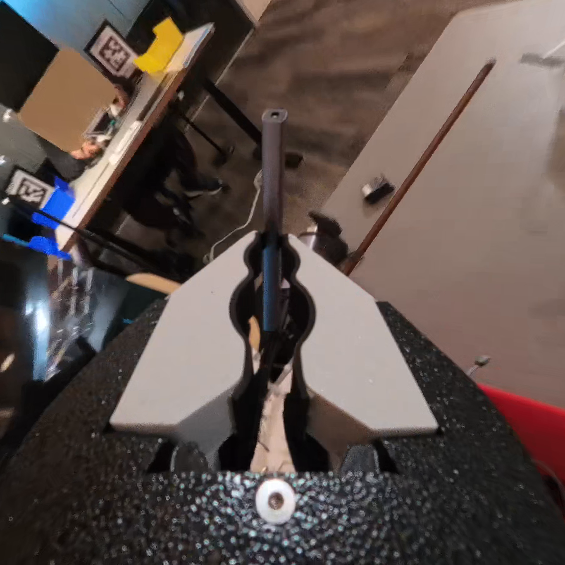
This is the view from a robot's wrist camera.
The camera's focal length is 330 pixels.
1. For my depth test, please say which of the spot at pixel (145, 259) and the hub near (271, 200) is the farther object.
the spot at pixel (145, 259)
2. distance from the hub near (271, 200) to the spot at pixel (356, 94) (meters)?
2.249 meters
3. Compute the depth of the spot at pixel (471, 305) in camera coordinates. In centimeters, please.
51.3 centimeters
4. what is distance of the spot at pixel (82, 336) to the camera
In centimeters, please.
39.9 centimeters
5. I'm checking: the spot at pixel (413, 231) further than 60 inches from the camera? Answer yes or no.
no
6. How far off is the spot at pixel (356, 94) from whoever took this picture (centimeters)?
202.4 centimeters
